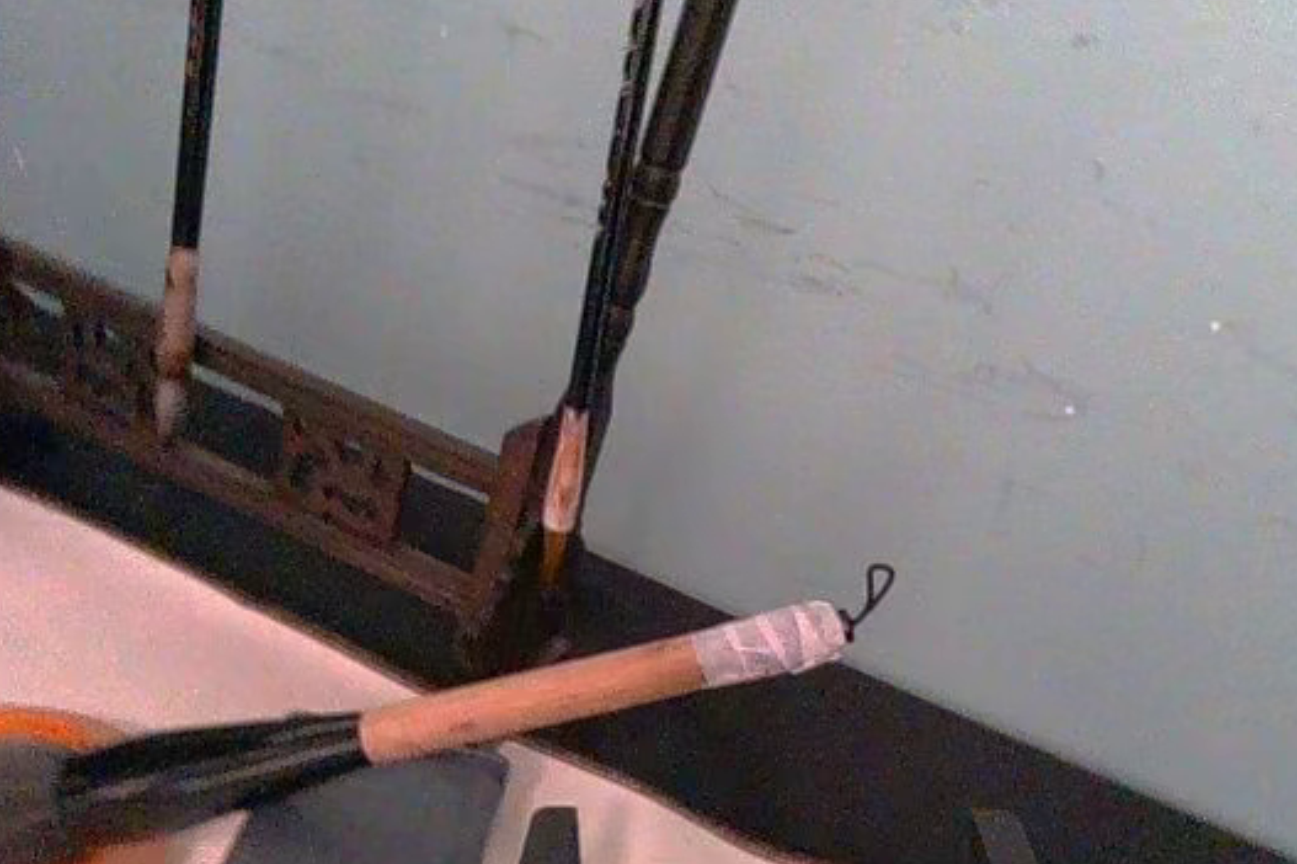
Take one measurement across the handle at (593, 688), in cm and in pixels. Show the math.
Actual size ≈ 11.5 cm
Opposite edges: (361, 745), (844, 627)
Size in the image = √((844 − 361)² + (745 − 627)²) = 497 px
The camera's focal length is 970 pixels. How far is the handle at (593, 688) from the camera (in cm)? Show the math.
Distance = focal length × actual size / size in the image = 970 × 11.5 / 497 = 22.4 cm
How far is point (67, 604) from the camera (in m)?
0.343
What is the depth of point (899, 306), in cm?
41.3
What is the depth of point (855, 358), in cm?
42.7
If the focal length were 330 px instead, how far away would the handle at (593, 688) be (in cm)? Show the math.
Distance = focal length × actual size / size in the image = 330 × 11.5 / 497 = 7.6 cm
